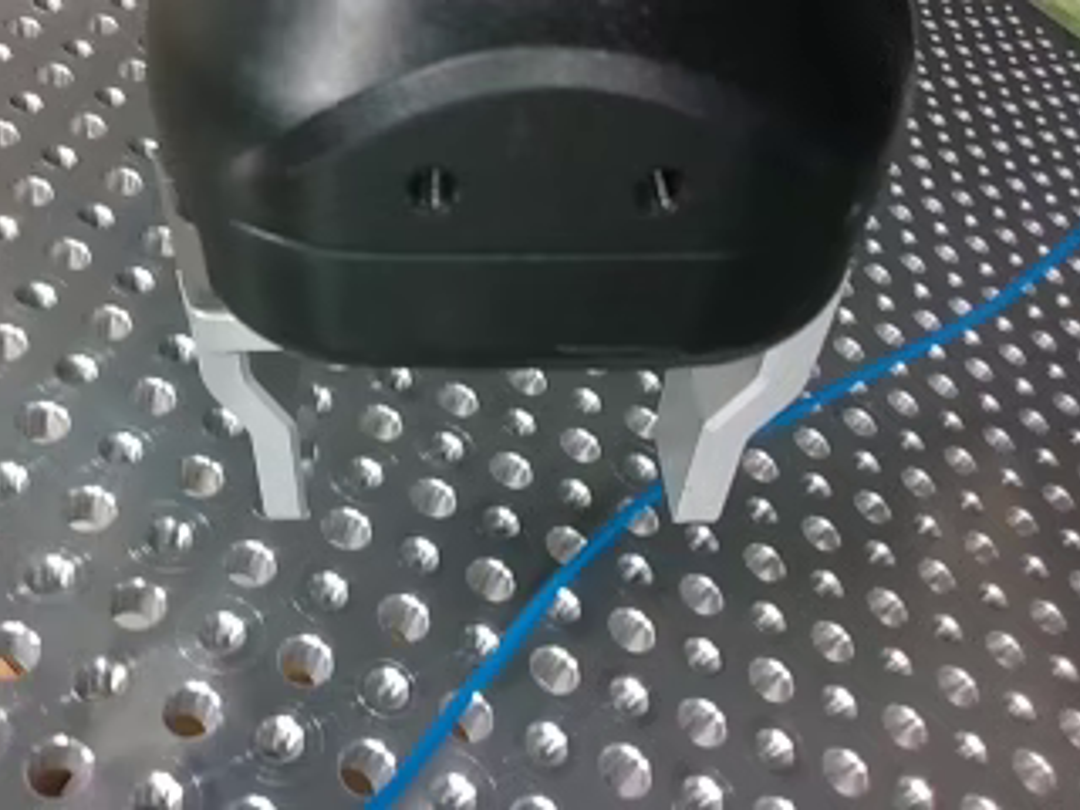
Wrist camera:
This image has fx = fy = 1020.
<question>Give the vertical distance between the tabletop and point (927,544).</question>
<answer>Its height is 0.0 inches.</answer>
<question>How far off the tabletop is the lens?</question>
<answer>It's 5.8 inches up.</answer>
